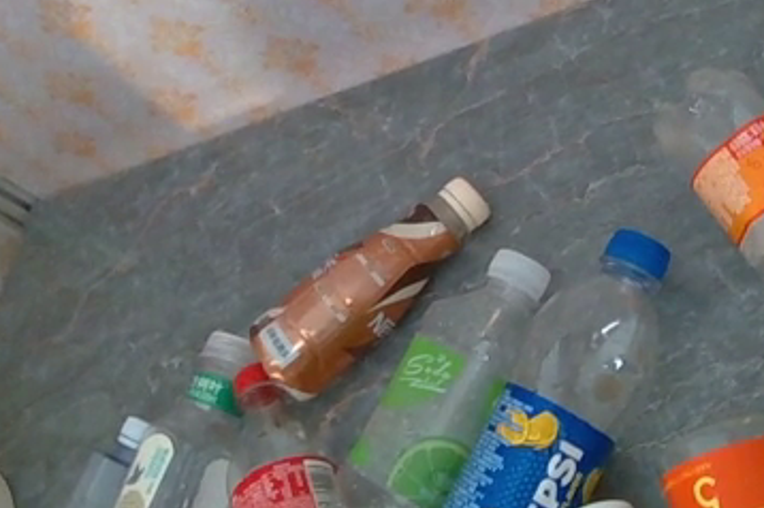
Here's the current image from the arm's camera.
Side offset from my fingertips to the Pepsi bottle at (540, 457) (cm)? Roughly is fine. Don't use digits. Seven centimetres right.
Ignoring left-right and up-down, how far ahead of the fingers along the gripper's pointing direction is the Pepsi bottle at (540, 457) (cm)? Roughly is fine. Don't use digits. Twenty centimetres.
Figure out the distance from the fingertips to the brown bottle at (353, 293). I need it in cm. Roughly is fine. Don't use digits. Forty centimetres.
